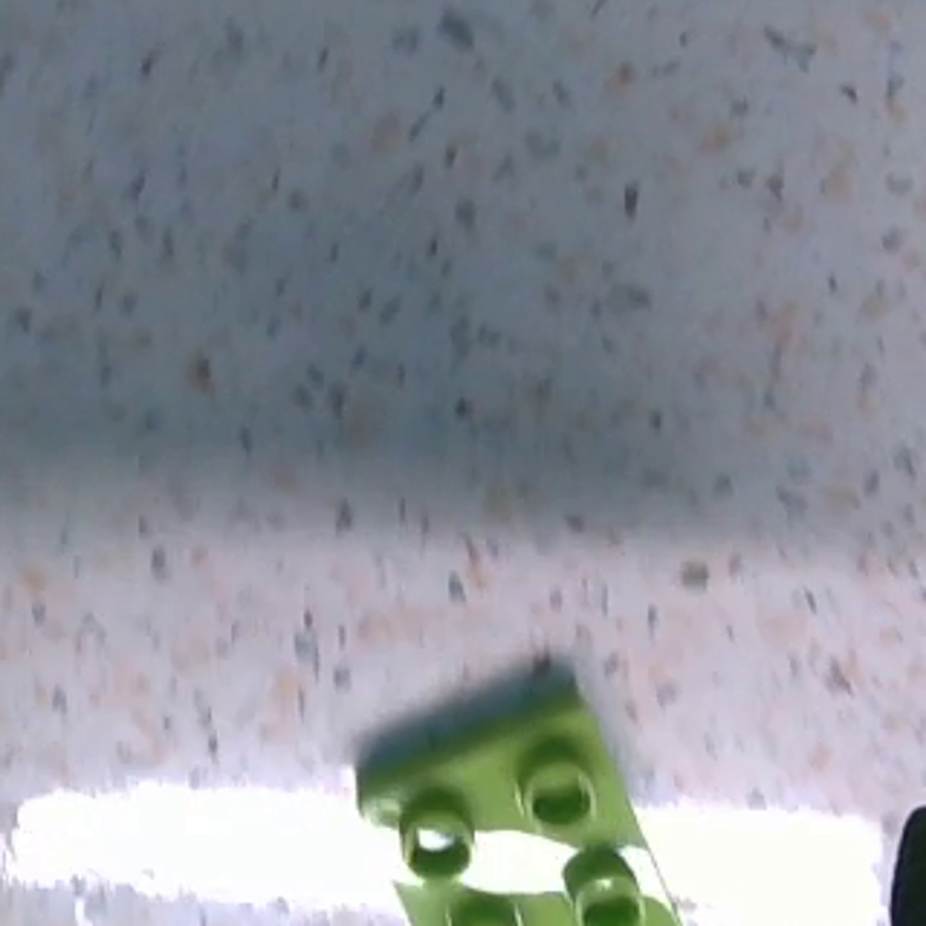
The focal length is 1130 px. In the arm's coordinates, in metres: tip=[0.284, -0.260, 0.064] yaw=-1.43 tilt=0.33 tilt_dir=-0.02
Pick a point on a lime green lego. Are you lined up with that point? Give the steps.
Lime green lego: pixel (533, 895)
Where the gripper would land: (365, 665)
Offset right in the picture ≈ 0.021 m
Offset up in the picture ≈ -0.030 m
Picture right, in the arm's axes = (cos(yaw), sin(yaw)) = (cos(-1.43), sin(-1.43)) = (0.140, -0.990)
Picture up, in the arm's axes = (-sin(yaw), cos(yaw)) = (0.990, 0.140)
Move = offset right × picture right + offset up × picture up = 0.021 × (0.140, -0.990) + (-0.030) × (0.990, 0.140) = (-0.027, -0.025) m
Goal = tip + move = (0.284, -0.260) + (-0.027, -0.025) = (0.257, -0.285) m
Length of the move = √((-0.027)² + (-0.025)²) = 0.037 m
Lined up (within 0.02 m)? 0.037 ≥ 0.02, so no
